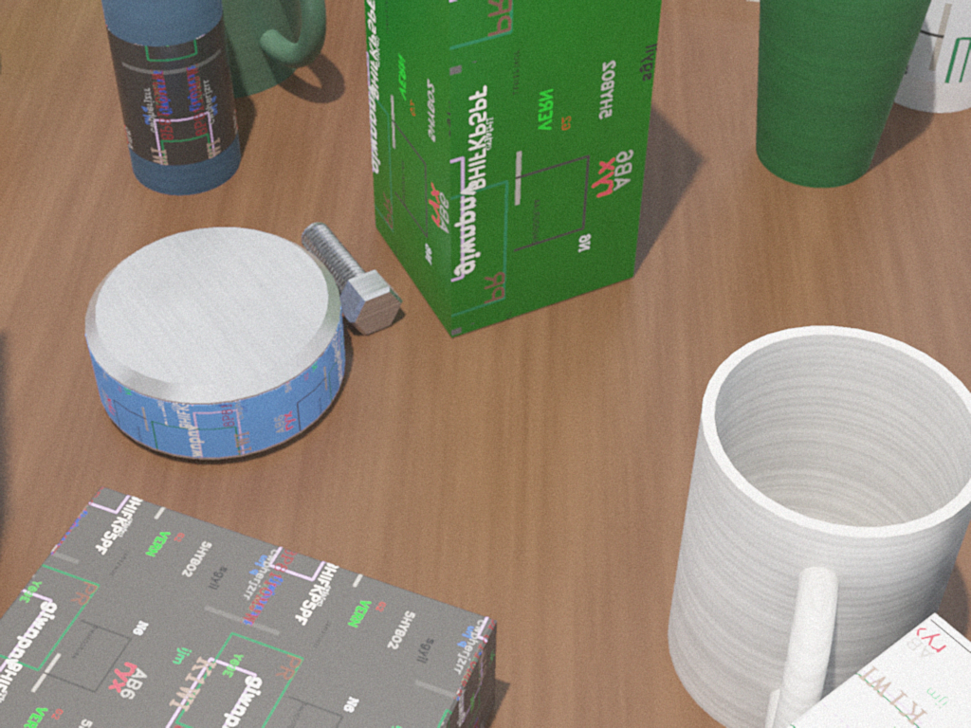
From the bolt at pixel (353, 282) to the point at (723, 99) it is 20.3 cm.
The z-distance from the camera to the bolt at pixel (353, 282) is 56.4 cm.
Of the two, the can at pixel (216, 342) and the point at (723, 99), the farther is the point at (723, 99).
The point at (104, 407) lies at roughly 53.9 cm from the camera.
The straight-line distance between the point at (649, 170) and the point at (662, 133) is 2.6 cm.
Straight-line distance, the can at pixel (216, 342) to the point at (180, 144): 12.2 cm.
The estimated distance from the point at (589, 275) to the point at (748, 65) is 16.5 cm.
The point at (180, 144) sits 60.9 cm from the camera.
